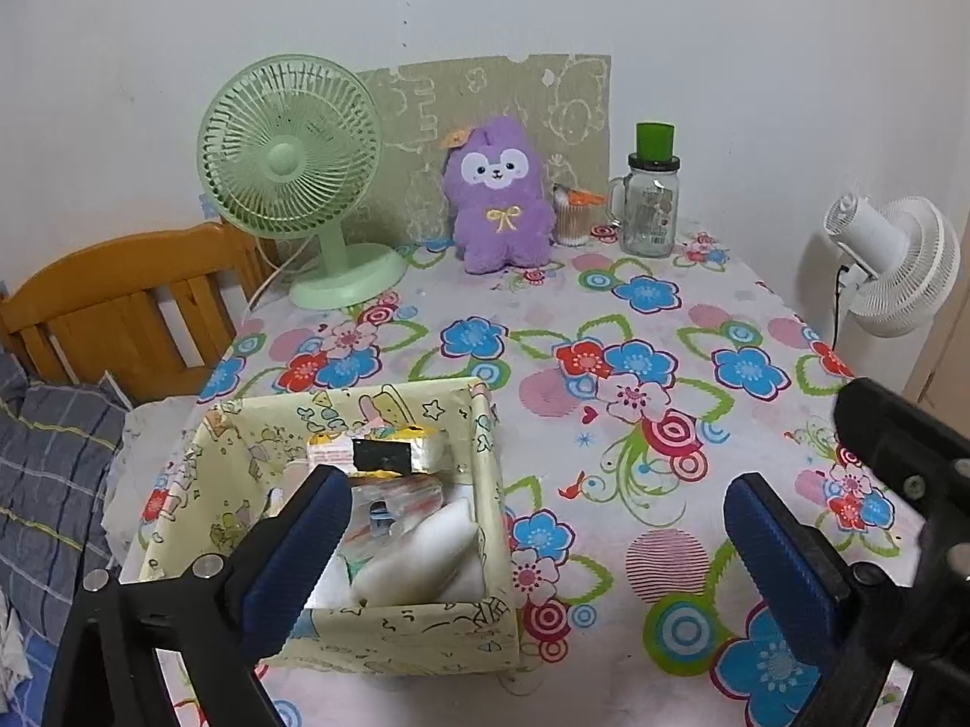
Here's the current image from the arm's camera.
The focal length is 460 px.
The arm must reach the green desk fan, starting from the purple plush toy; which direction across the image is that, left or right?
left
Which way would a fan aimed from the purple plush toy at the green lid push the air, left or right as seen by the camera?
right
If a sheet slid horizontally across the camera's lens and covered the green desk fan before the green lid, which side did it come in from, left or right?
left
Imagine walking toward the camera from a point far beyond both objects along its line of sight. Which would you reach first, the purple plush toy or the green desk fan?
the purple plush toy
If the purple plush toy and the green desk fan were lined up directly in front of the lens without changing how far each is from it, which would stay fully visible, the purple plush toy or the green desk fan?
the green desk fan
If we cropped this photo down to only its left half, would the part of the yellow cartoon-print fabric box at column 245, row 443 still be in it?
yes
